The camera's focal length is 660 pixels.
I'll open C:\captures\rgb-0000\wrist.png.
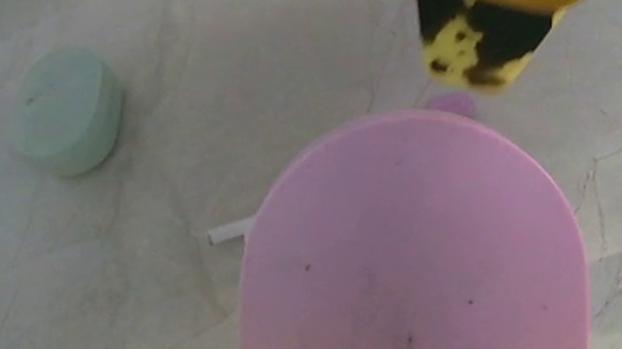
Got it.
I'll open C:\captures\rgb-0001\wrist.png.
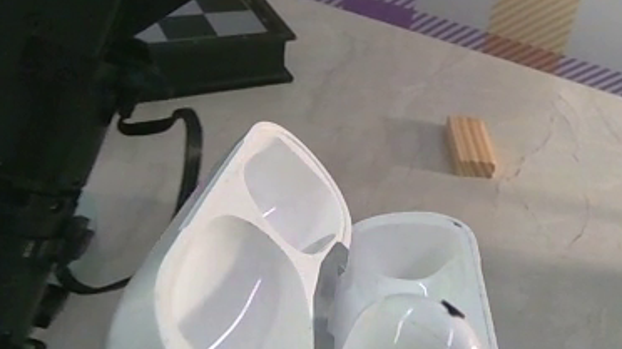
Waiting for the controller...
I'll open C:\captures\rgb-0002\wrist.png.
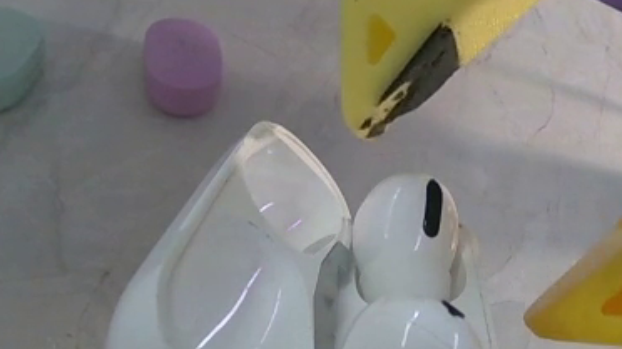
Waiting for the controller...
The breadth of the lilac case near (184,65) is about 3.9 centimeters.
